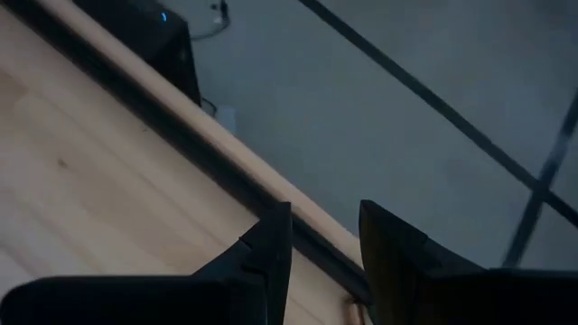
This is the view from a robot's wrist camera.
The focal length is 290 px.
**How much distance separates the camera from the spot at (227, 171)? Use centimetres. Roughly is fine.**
Somewhere near 24 centimeters.

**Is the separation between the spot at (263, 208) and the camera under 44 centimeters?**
yes

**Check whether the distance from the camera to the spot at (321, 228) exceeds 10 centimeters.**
yes

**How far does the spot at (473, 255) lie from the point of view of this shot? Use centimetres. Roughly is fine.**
120 centimeters from the camera.

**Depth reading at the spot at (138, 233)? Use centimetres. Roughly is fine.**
That's 23 centimeters.

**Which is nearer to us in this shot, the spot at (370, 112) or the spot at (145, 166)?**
Closer: the spot at (145, 166)

